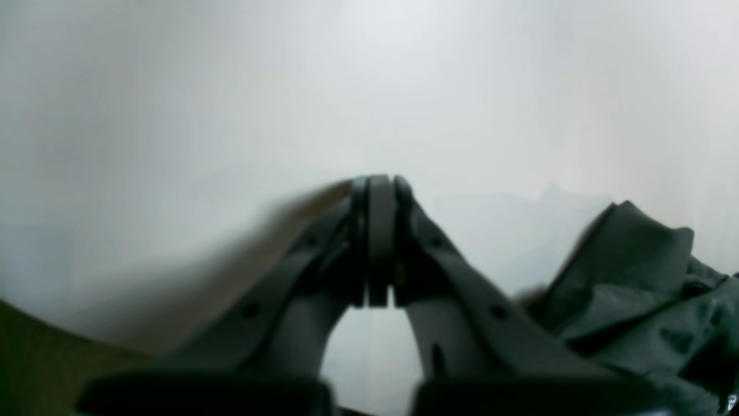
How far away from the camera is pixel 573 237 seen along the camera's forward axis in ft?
0.61

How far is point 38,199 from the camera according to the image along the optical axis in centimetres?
8.5

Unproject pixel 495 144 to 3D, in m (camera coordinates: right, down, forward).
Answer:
(0.054, -0.030, 0.142)

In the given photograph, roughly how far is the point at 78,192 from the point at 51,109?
23mm

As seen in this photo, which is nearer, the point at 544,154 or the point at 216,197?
the point at 216,197

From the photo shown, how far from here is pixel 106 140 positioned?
0.09 metres

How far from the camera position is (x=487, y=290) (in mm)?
69

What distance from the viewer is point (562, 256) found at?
19.0 cm

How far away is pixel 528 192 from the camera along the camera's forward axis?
0.16 metres

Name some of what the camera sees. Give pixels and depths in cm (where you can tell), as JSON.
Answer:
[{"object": "table", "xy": [346, 87], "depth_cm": 10.8}, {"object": "t-shirt", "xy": [635, 289]}]

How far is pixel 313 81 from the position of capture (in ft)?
0.34

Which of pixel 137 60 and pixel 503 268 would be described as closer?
pixel 137 60

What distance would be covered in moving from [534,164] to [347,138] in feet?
0.32

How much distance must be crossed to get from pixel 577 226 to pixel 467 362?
160 millimetres

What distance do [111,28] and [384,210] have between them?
3.41 inches

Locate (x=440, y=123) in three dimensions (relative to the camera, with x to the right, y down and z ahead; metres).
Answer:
(0.026, -0.036, 0.127)

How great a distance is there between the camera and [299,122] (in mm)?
105

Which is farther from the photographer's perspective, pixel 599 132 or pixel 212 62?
pixel 599 132
